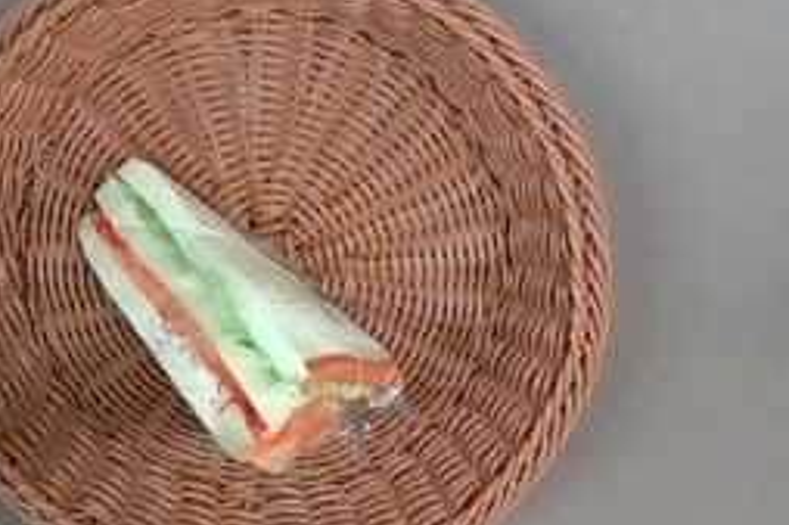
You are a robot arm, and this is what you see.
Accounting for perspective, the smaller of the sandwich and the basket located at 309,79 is the sandwich.
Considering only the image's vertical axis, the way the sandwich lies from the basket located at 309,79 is down.
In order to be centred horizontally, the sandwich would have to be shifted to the right.
